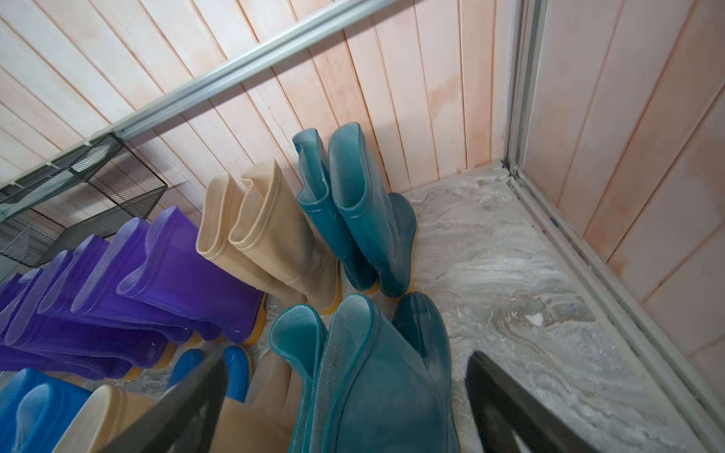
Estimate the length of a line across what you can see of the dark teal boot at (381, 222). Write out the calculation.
True size ≈ 26.3 cm
Edges: (334, 133), (411, 276)
Apparent size = sqrt((411 - 334)^2 + (276 - 133)^2) = 162 px
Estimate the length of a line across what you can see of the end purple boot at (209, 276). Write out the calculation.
True size ≈ 24.3 cm
Edges: (145, 249), (264, 299)
Apparent size = sqrt((264 - 145)^2 + (299 - 249)^2) = 129 px
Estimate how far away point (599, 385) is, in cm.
31.1
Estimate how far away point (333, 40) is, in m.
0.431
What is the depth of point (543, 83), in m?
0.431
